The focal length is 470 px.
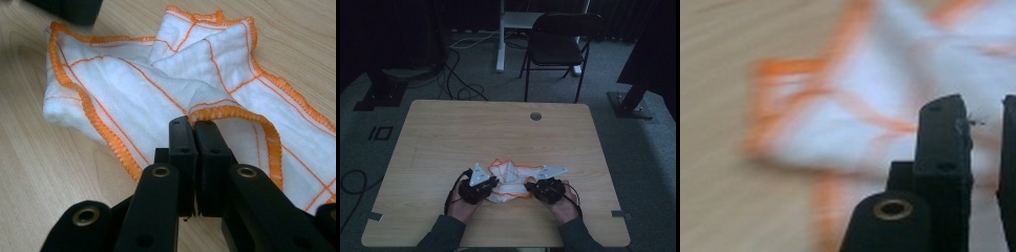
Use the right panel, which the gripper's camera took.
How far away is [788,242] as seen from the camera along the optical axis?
16.6cm

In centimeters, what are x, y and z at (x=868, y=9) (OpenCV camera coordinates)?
(1.0, -5.5, 22.4)

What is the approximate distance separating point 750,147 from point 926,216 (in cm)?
13.2

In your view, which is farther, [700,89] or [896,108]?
[700,89]

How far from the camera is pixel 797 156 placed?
187 millimetres

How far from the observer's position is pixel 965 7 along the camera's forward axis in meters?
0.226

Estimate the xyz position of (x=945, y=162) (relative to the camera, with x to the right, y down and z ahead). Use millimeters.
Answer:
(17, 6, 80)

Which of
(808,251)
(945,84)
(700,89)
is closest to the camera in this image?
(808,251)

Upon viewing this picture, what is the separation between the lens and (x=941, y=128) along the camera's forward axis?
0.093 meters

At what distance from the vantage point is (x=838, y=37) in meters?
0.224

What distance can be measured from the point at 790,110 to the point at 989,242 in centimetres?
9.6

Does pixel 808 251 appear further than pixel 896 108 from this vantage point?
No

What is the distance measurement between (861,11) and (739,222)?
0.113 metres

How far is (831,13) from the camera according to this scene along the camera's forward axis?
0.235 m

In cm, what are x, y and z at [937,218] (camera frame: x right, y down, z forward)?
(1.5, 1.6, 7.8)

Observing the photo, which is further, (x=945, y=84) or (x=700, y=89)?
(x=700, y=89)

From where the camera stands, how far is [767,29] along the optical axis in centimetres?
23.4

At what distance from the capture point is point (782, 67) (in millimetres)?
217

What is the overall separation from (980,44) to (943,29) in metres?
0.020

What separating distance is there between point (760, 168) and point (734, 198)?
1.4cm

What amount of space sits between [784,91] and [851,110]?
32 mm

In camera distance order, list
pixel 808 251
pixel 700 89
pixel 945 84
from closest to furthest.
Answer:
pixel 808 251 → pixel 945 84 → pixel 700 89

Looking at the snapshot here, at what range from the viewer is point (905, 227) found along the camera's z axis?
0.225 feet
